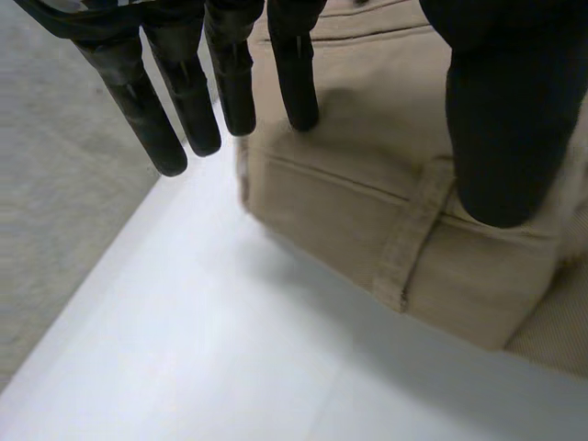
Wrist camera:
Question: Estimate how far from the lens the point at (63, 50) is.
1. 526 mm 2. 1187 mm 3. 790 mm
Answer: 1.

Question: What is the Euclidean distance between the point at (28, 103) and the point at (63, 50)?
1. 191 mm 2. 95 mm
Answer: 2.

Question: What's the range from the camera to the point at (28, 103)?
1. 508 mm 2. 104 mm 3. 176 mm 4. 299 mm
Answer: 1.

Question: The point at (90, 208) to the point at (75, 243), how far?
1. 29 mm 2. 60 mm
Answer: 2.

